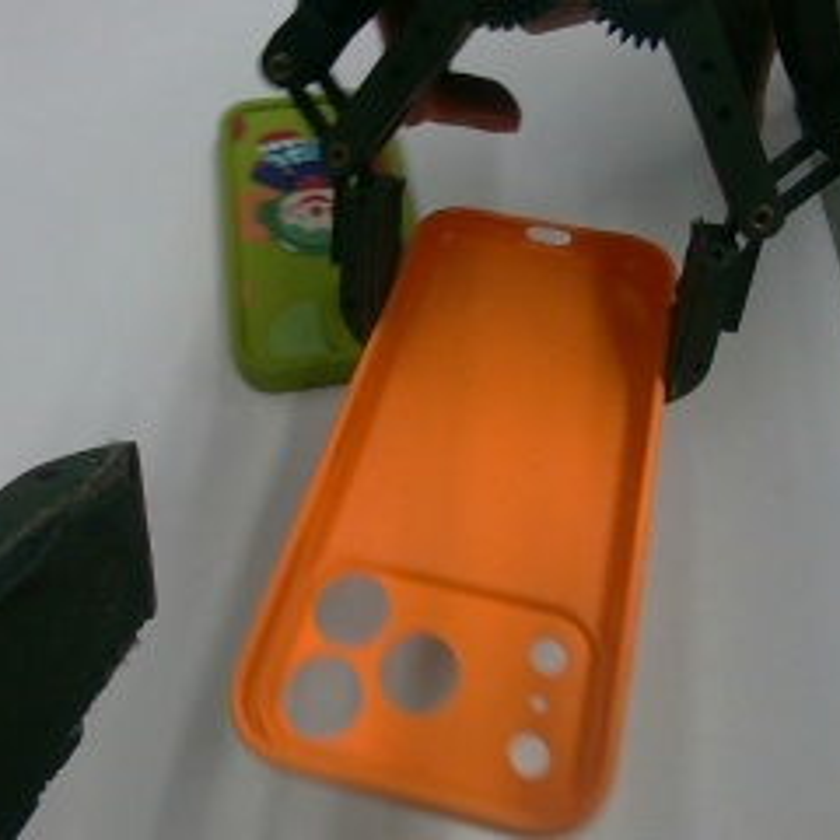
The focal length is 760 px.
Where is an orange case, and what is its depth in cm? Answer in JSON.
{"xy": [439, 659], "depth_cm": 15.3}
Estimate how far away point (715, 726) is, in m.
0.217
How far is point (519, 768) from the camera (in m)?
0.141
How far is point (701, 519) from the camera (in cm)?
25.0
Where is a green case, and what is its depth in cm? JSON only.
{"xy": [295, 341], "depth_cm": 27.1}
